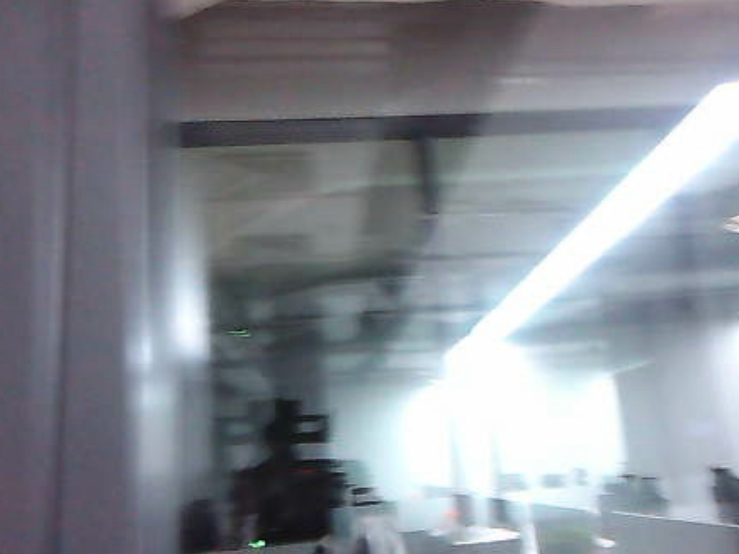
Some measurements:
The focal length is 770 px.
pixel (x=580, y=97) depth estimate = 2.65 meters
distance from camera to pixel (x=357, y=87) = 2.71 meters
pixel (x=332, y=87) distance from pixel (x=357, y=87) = 0.09 meters
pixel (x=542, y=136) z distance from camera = 2.76 meters
